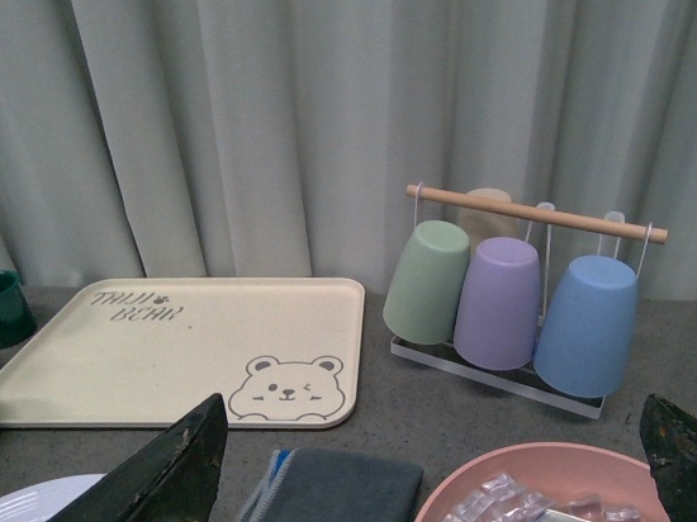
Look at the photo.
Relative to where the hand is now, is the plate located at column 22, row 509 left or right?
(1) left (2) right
(1)
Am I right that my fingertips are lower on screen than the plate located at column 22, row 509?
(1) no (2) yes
(1)
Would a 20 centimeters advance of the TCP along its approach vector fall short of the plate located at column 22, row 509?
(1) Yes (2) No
(2)
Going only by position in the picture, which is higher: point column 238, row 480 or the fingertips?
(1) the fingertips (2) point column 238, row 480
(1)
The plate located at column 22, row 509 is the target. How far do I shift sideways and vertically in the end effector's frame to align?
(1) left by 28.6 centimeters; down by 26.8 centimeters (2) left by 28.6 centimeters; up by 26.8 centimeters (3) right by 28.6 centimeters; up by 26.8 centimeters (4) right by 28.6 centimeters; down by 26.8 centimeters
(1)
